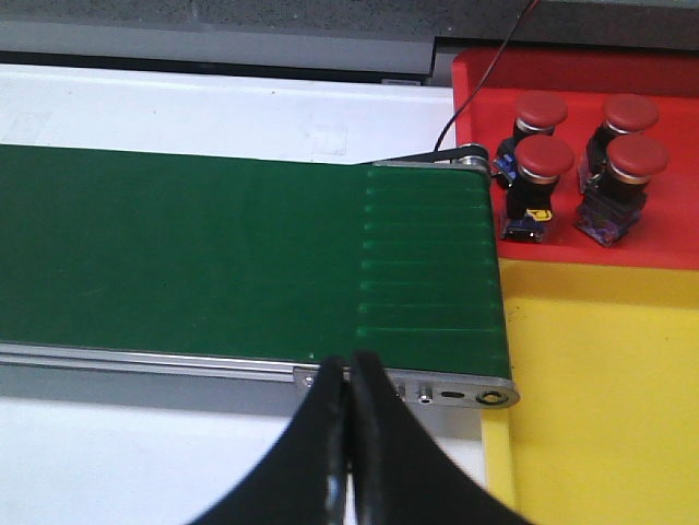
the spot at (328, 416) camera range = 8.6 cm
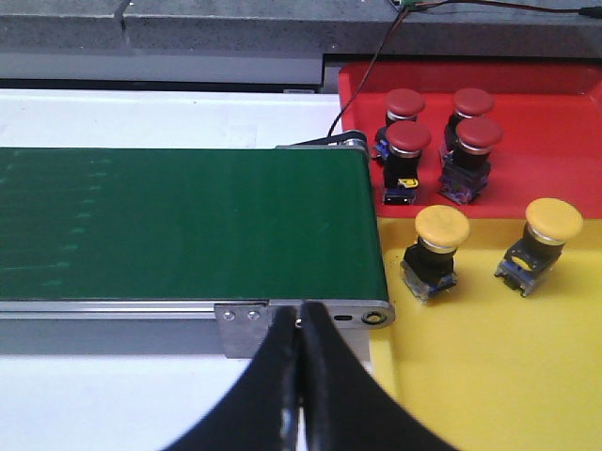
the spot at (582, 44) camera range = 51.6 cm
